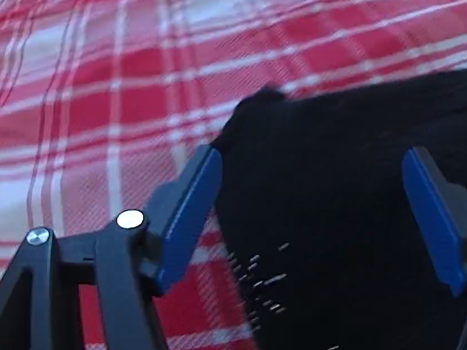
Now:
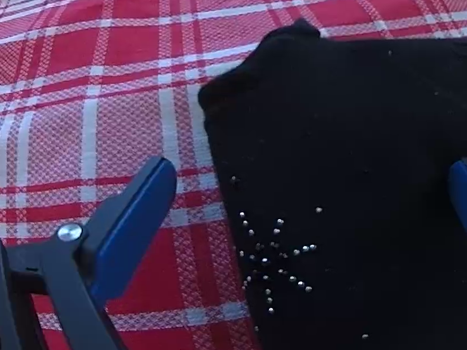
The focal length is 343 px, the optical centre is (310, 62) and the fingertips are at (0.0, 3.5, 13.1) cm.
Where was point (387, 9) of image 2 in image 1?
[372, 48]
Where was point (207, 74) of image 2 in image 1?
[212, 129]
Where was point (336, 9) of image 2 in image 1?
[326, 54]
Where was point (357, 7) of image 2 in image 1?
[345, 49]
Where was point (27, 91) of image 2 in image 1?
[53, 152]
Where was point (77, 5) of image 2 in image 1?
[87, 67]
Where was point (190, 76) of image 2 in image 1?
[197, 132]
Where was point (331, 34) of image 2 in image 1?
[321, 80]
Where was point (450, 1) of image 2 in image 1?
[433, 31]
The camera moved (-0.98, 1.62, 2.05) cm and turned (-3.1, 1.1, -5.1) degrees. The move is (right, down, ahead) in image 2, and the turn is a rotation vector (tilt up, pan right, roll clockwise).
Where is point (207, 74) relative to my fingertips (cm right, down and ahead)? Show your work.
Same point in image 1: (212, 129)
Lens distortion: too large to triangulate
Depth by eye ≈ 16.8 cm
Right of the camera ≈ -5.2 cm
Down from the camera ≈ 0.6 cm
From the fingertips = (right, down, depth) − fingertips = (-5.2, 0.6, 16.8) − (0.0, 3.5, 13.1) = (-5.2, -2.9, 3.7) cm
Would closing now pinch that exact spot? no
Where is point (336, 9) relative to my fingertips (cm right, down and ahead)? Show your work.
Same point in image 1: (326, 54)
Lens distortion: small
Corrected for the turn = (326, 54) rotated by (3.1, -1.1, 5.1) degrees = (321, 37)
Parallax in y = 37 − 9 = 28 px
Pixels from centre = 37 − 62 = -25 px
Depth = (focal length × move down − pixels from centre × move ahead) ÷ parallax = (343 × 1.62 − (-25) × 2.05) ÷ 28 = (555.66 − (-51.25)) ÷ 28 = 606.91 ÷ 28 = 21.7 cm
Right of the camera = (x − centre x) × depth ÷ focal length = (336 − 310) × 21.7 ÷ 343 = 1.6 cm
Down from the camera = (y − centre y) × depth ÷ focal length = (9 − 62) × 21.7 ÷ 343 = -3.4 cm
From the fingertips = (right, down, depth) − fingertips = (1.6, -3.4, 21.7) − (0.0, 3.5, 13.1) = (1.6, -6.9, 8.6) cm
Would closing now pinch that exact spot? no
